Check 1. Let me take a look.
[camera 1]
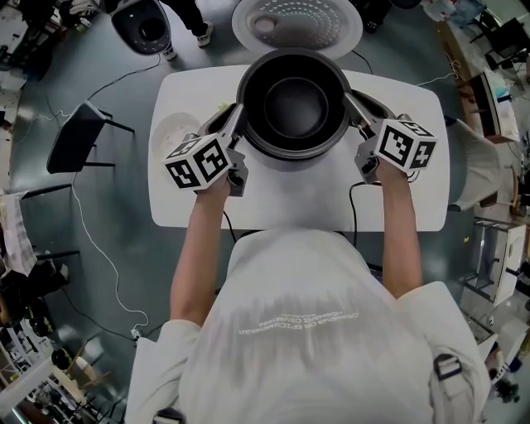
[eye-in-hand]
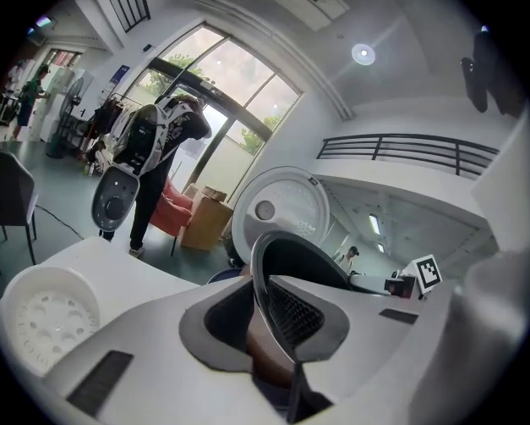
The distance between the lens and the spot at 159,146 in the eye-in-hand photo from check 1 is 0.62 m.
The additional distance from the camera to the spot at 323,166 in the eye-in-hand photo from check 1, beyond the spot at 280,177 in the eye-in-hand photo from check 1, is 2.40 m.
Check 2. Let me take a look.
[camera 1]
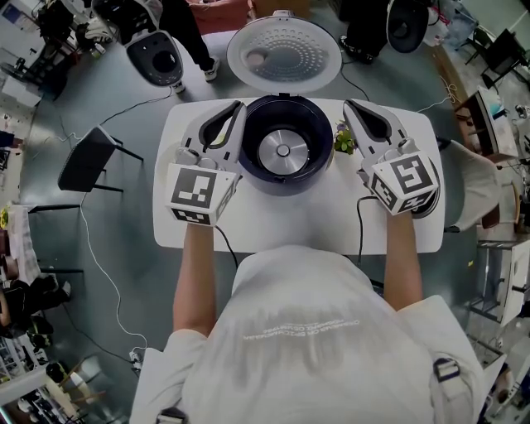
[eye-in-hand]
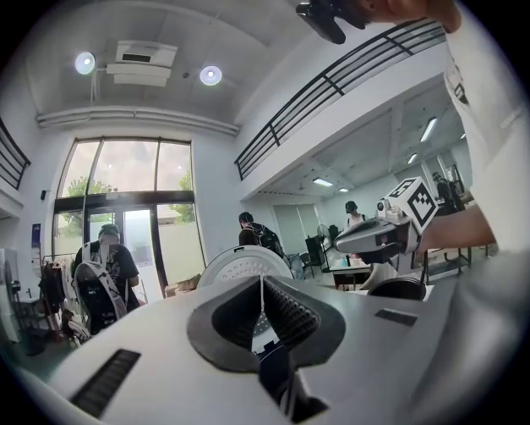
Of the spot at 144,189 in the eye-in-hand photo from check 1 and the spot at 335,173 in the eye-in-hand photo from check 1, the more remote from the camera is the spot at 335,173 in the eye-in-hand photo from check 1.
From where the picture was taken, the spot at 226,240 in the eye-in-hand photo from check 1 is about 2.51 m away.
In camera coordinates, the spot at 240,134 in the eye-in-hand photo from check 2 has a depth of 3.67 m.
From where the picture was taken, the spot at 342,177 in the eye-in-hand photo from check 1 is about 2.23 m away.
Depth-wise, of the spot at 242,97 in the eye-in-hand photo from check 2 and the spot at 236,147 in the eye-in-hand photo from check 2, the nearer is the spot at 242,97 in the eye-in-hand photo from check 2.
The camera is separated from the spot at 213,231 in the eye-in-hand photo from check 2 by 2.74 m.
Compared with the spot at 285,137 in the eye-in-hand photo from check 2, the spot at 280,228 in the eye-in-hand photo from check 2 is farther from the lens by 1.74 m.
